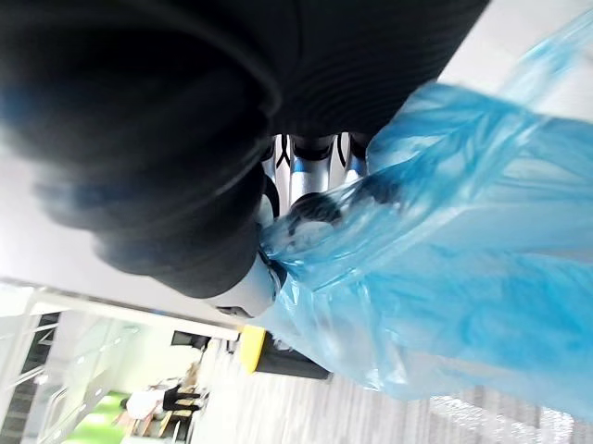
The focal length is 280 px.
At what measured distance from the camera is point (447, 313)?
0.147m

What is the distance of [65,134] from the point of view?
0.133ft

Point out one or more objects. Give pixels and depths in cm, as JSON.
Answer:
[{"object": "crumpled translucent blue plastic bag", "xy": [483, 277], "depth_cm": 12.0}]

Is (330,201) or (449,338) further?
(449,338)

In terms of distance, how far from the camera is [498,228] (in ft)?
0.390

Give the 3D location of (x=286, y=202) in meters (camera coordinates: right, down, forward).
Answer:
(-0.001, -0.014, 0.125)

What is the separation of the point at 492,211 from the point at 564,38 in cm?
30.2

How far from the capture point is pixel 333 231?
98 mm

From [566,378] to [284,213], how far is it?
20.4cm

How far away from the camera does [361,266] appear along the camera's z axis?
4.25 inches

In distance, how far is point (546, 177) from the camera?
0.390 ft

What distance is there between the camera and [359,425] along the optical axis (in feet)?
3.058

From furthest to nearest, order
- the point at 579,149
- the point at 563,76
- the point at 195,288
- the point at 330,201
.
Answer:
the point at 563,76
the point at 579,149
the point at 330,201
the point at 195,288

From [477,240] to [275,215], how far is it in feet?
0.280

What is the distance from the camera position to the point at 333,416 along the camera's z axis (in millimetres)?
1063

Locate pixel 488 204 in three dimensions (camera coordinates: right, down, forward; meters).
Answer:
(0.086, -0.012, 0.119)

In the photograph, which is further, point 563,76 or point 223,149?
point 563,76

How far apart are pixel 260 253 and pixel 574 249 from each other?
0.143 metres
